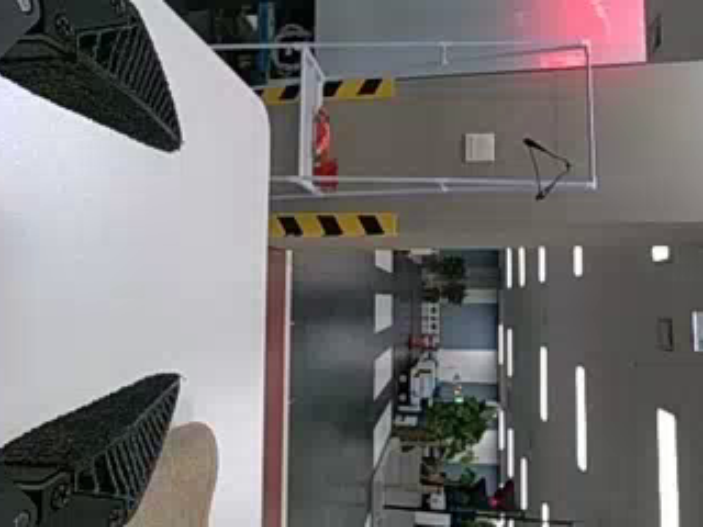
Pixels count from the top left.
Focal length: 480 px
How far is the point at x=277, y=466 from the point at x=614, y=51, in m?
approximately 2.842 m
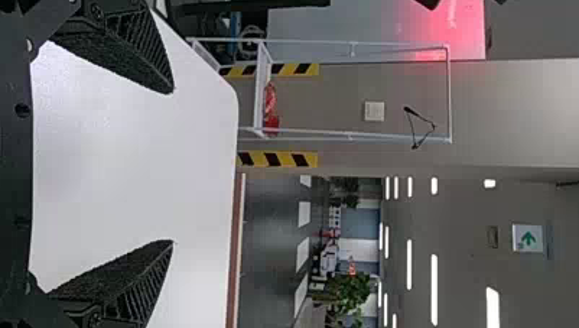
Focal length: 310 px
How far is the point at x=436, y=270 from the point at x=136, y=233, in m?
approximately 6.375 m
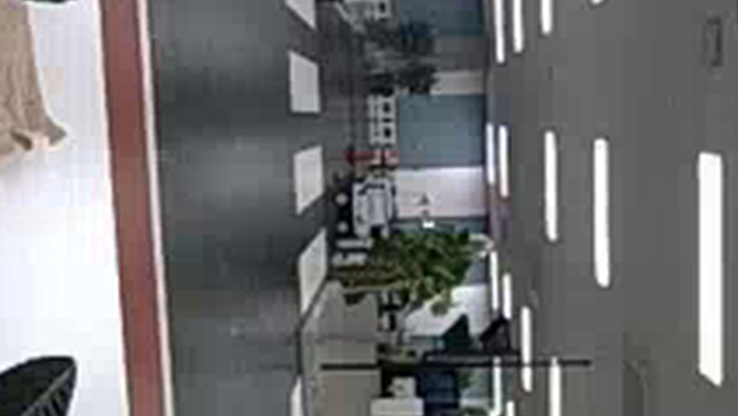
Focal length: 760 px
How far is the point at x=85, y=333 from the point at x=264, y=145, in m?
approximately 4.906 m
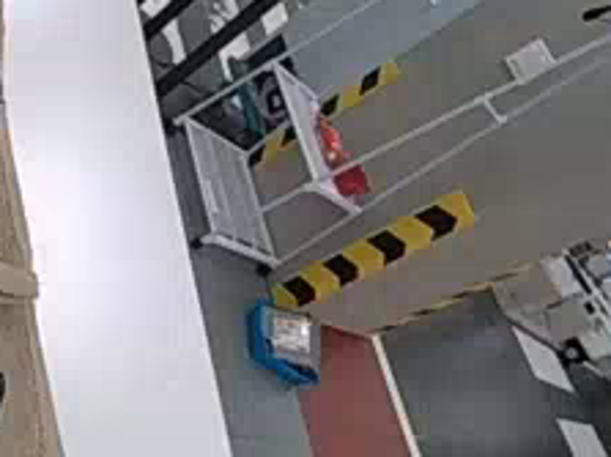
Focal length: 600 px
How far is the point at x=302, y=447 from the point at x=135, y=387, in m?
approximately 1.757 m
